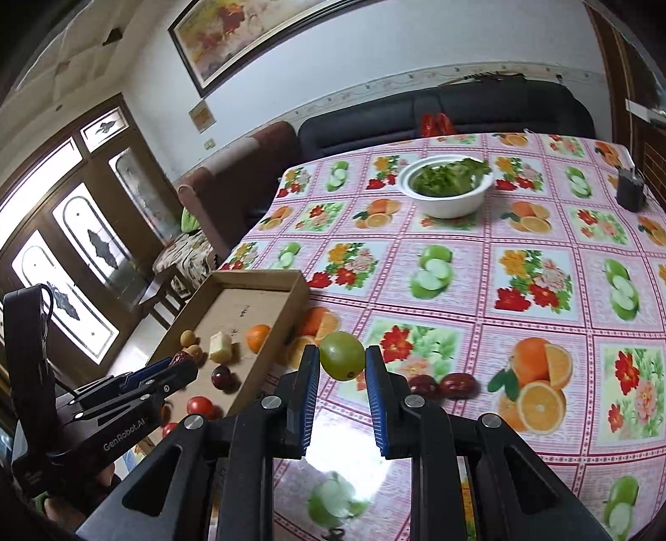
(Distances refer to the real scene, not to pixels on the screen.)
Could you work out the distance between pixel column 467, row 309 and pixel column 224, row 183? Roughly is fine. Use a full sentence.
The straight-line distance between pixel column 467, row 309 and pixel column 224, row 183 is 1.5 m.
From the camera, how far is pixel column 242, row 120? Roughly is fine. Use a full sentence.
Pixel column 242, row 120 has a depth from the camera of 1.9 m.
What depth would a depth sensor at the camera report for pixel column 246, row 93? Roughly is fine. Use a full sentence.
The distance from the camera to pixel column 246, row 93 is 1.7 m.
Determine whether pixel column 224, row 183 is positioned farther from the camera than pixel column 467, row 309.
Yes
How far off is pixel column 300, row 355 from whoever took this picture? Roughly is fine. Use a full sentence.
The distance between the lens and pixel column 300, row 355 is 0.3 m.
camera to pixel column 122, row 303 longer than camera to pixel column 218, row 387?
Yes
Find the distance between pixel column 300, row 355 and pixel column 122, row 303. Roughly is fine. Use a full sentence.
The distance of pixel column 300, row 355 from pixel column 122, row 303 is about 3.2 m.
